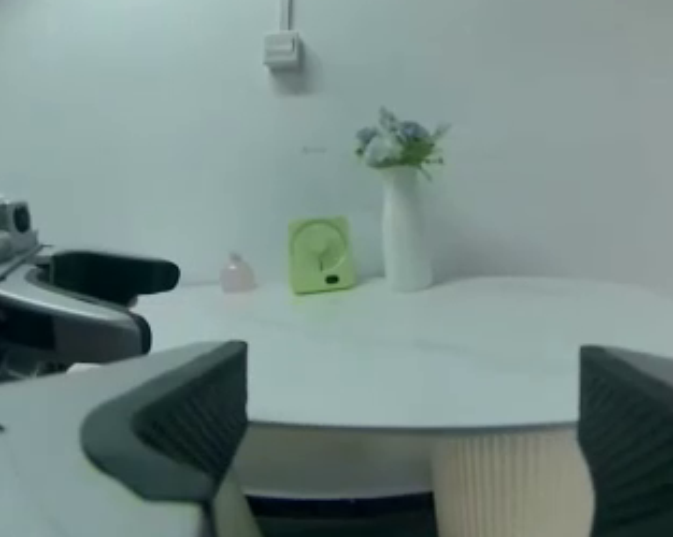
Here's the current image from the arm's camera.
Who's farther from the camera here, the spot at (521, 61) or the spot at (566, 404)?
the spot at (521, 61)

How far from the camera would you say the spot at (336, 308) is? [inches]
22.0 in

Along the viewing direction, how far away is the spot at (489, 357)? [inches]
11.8 in

